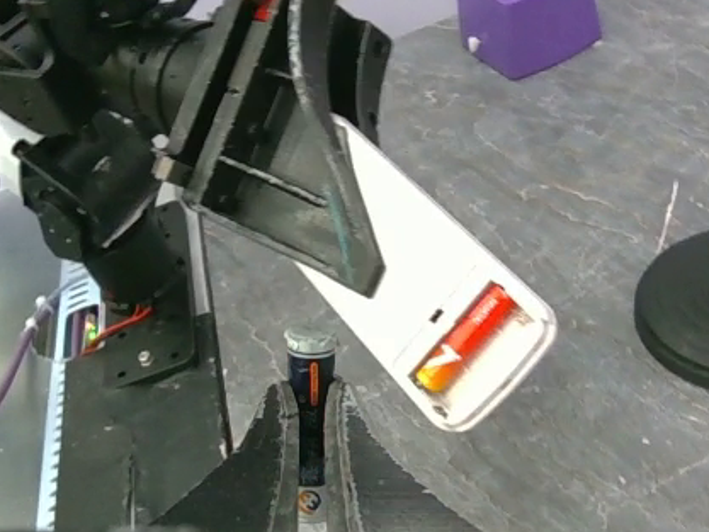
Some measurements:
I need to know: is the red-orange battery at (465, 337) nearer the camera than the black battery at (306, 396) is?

no

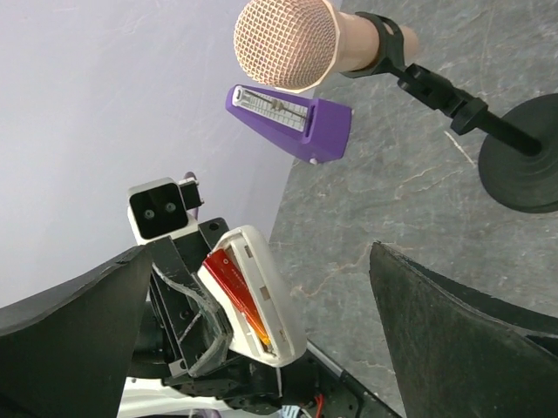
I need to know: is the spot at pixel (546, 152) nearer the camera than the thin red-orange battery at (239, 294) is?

no

